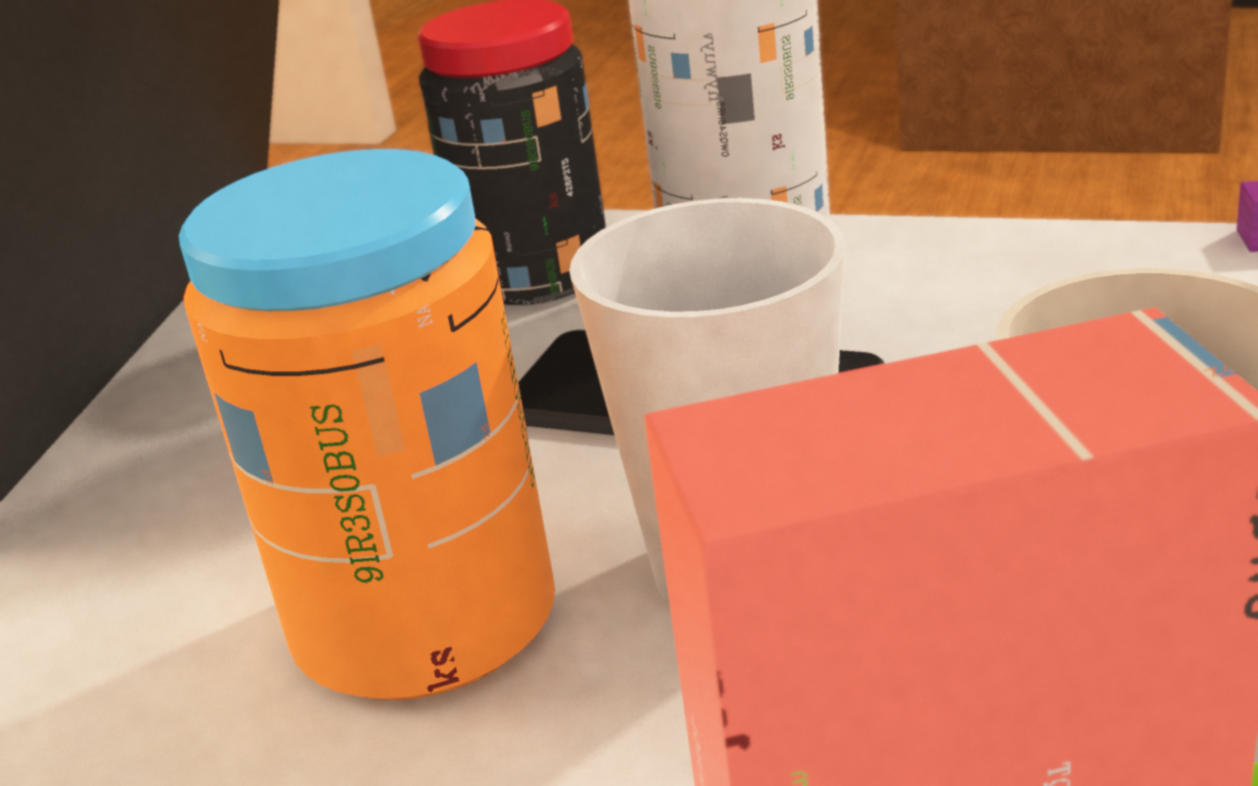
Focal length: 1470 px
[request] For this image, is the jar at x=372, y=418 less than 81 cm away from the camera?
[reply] yes
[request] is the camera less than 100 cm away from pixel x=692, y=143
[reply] yes
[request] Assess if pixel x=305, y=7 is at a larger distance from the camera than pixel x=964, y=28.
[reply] yes
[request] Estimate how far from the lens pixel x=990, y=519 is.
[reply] 21 cm
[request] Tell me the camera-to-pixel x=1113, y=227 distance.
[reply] 67 cm
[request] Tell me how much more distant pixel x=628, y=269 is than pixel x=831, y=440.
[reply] 23 cm
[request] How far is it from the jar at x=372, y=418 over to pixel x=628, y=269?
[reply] 10 cm
